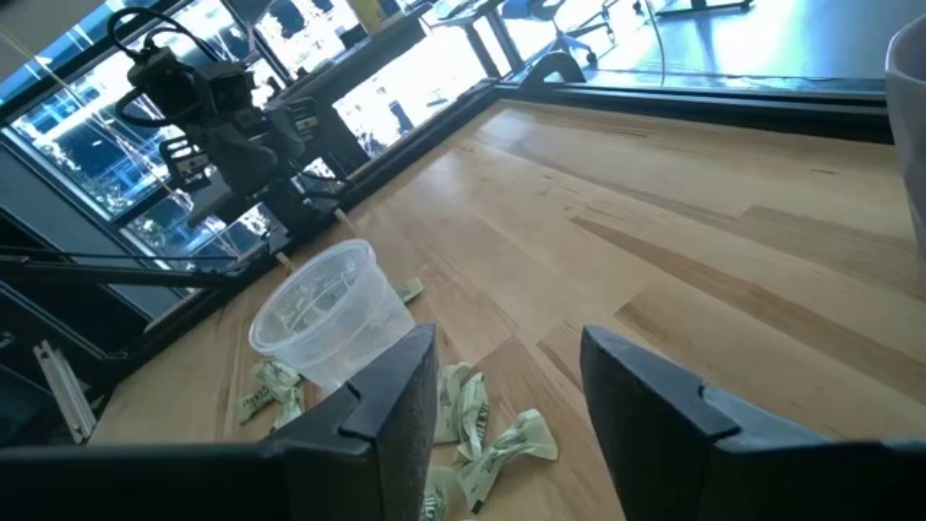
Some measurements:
**Viewed from the camera, which direction does the green-and-white packet @ (525, 439) move if it trades places with the round plastic cup @ (333, 317): left or right?**
left

**Which side of the green-and-white packet @ (525, 439), right or left from the camera's view, is farther from the round plastic cup @ (333, 317) for a hand to reach in?**
right

